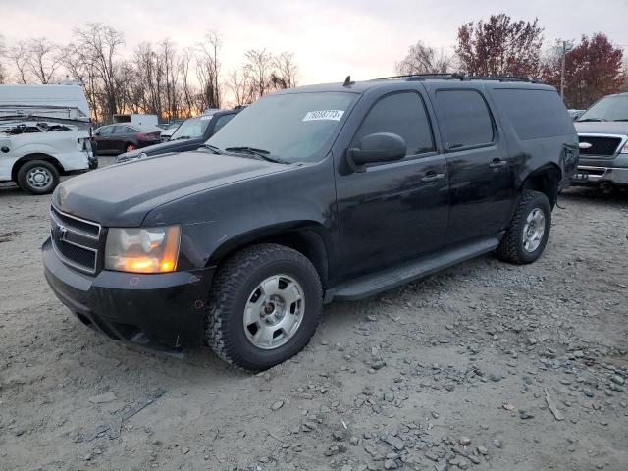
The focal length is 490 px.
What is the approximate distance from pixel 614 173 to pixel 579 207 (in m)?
0.78

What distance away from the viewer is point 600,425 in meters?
2.64

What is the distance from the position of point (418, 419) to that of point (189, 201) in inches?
69.0

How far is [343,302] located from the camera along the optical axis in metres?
4.27

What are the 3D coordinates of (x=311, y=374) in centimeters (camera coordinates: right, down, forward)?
(-2, 89, 316)

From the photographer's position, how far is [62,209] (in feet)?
10.3

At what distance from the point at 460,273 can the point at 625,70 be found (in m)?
52.8

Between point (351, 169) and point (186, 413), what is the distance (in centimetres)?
187

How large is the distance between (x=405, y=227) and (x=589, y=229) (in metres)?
4.29

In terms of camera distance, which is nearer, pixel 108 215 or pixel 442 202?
pixel 108 215

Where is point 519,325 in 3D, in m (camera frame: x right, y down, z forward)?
(1.59, 0.70, 3.80)

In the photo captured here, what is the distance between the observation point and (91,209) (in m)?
2.87

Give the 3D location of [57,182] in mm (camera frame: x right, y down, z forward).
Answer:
(-5592, -1166, 10695)

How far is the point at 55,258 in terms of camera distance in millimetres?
3240

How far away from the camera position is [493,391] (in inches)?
116

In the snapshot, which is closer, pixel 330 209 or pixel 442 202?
pixel 330 209

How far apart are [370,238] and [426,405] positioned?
123cm

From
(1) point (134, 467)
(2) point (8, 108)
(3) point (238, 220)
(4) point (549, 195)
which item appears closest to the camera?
(1) point (134, 467)

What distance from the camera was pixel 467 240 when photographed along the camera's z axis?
4477mm

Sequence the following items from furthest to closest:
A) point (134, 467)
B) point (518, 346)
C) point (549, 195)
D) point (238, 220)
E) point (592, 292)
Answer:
point (549, 195), point (592, 292), point (518, 346), point (238, 220), point (134, 467)

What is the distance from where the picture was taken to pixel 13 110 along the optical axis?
11633 mm

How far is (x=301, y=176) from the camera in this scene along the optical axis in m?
3.17
